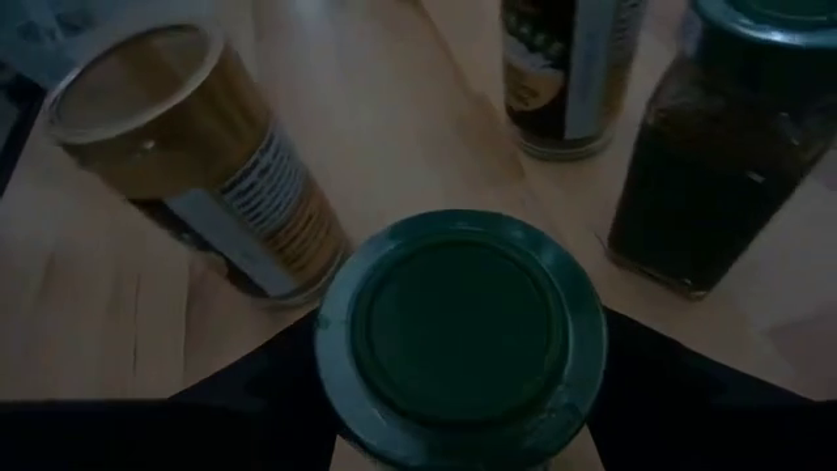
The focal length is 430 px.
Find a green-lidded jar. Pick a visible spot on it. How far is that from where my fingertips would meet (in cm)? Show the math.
Where the fingertips would meet: at (463, 310), depth ≈ 10.9 cm
Green-lidded jar: at (463, 329), depth ≈ 7.2 cm
Forward = object depth − fingertip depth = 7.2 − 10.9 = -3.7 cm
Right of the fingertips ≈ -0.4 cm
Down from the fingertips ≈ -0.3 cm
Distance = √(forward² + right² + down²) = √((-3.7)² + (-0.4)² + (-0.3)²) = 3.7 cm
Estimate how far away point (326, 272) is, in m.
0.200
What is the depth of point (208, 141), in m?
0.130
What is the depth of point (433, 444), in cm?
6.5
